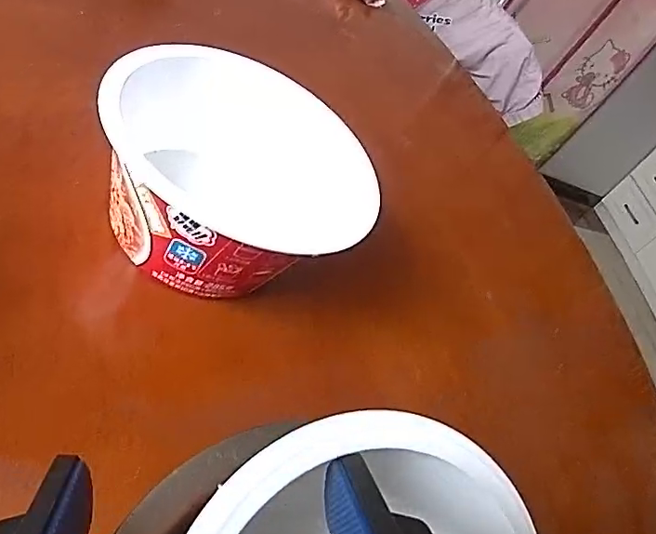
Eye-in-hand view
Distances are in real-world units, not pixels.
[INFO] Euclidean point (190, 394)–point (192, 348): 1.9 cm
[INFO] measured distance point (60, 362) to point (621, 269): 318.2 cm
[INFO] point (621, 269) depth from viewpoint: 285.0 cm
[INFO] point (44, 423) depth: 15.0 cm
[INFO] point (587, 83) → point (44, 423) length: 238.8 cm
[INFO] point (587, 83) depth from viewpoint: 207.8 cm
